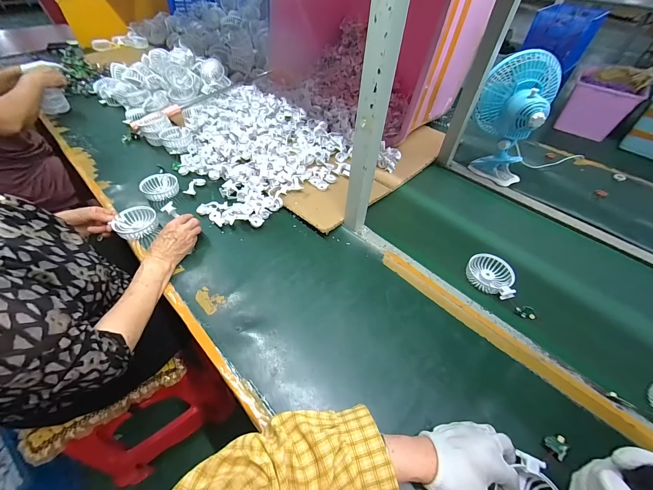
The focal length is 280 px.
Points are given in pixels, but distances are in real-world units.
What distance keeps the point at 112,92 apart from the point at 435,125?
120.1cm

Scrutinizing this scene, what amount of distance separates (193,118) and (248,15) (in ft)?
1.94

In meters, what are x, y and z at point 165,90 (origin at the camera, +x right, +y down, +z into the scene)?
(-0.579, -0.557, 1.006)

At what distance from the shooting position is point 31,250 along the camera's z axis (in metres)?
0.41

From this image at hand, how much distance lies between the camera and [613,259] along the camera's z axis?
74.1 cm

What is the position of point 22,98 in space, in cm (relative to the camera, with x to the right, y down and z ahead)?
(-89.1, -43.0, 81.7)

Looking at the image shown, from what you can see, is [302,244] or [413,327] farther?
[302,244]

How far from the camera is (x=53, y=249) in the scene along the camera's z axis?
44.7cm

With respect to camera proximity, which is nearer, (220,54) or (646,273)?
(646,273)

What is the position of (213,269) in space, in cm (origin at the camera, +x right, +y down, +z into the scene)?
(-24.4, 5.3, 60.2)

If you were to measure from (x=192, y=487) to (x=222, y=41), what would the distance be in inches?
55.22

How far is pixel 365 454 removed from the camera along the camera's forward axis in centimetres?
34.6

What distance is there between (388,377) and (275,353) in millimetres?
200

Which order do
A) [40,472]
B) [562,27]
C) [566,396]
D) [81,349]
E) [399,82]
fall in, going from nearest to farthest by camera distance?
[81,349] < [566,396] < [40,472] < [399,82] < [562,27]

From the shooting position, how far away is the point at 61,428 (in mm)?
594

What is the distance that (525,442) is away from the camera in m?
0.41

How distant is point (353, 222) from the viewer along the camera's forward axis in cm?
64.6

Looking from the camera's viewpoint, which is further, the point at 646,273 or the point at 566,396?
the point at 646,273

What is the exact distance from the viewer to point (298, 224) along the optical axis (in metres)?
0.69

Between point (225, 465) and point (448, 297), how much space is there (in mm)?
457

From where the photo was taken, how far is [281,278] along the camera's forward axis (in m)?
0.59

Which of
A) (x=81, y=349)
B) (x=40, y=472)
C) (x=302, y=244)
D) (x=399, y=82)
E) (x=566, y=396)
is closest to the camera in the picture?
(x=81, y=349)

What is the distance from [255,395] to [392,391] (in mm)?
223
